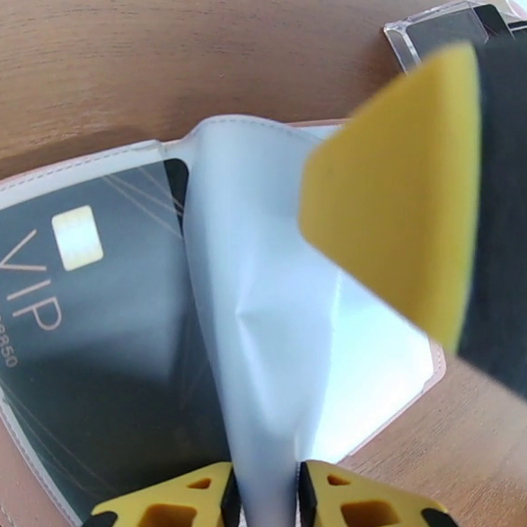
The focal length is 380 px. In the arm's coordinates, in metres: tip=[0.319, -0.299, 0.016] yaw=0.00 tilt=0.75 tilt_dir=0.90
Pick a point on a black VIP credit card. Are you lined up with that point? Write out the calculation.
Black VIP credit card: at (74, 274)
Going straight down, the gripper lands at: (283, 468)
Offset right in the image ≈ -0.050 m
Offset up in the image ≈ 0.048 m
Image right, in the arm's axes = (cos(yaw), sin(yaw)) = (cos(0.00), sin(0.00)) = (1.000, 0.000)
Image up, in the arm's axes = (-sin(yaw), cos(yaw)) = (0.000, 1.000)
Move = offset right × image right + offset up × image up = -0.050 × (1.000, 0.000) + 0.048 × (0.000, 1.000) = (-0.050, 0.048) m
New position = tip + move = (0.319, -0.299) + (-0.050, 0.048) = (0.269, -0.251) m
Length of the move = √((-0.050)² + 0.048²) = 0.069 m
Lined up (within 0.02 m)? 0.069 ≥ 0.02, so no
